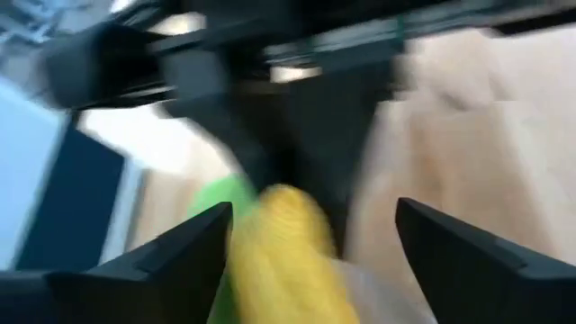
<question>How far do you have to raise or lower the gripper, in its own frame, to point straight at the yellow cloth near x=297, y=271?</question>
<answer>Down: 9mm.</answer>
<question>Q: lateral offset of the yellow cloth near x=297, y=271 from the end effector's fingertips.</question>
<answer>Left: 8mm.</answer>
